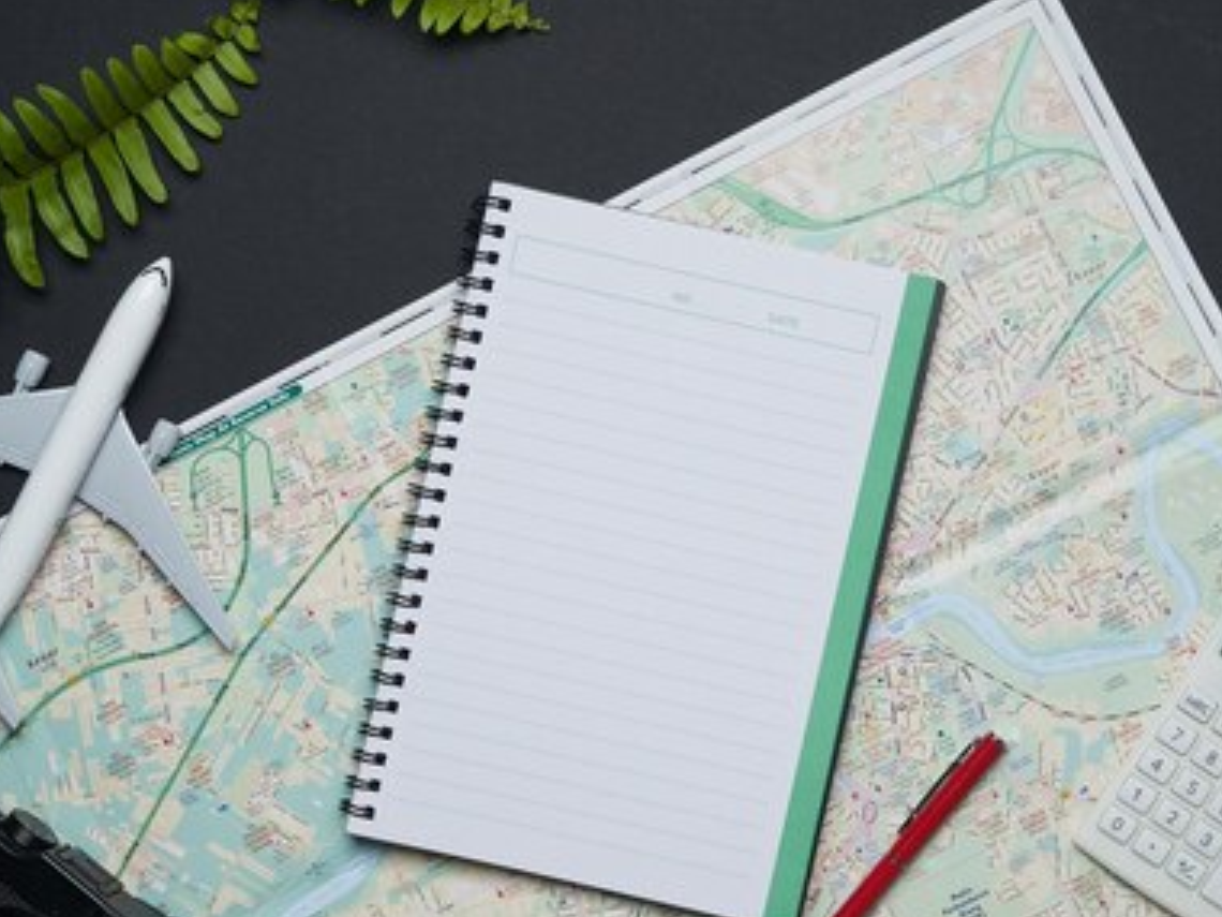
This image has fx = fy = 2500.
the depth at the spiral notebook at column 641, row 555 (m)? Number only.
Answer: 0.792
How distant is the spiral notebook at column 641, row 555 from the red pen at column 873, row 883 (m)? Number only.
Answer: 0.126
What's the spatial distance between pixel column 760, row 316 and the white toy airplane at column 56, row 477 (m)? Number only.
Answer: 0.228
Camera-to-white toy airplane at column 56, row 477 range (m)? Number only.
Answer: 0.785
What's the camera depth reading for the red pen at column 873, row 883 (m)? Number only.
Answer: 0.784
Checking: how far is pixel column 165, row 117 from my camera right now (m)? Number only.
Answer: 0.798
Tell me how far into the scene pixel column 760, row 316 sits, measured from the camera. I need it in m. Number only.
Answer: 0.798
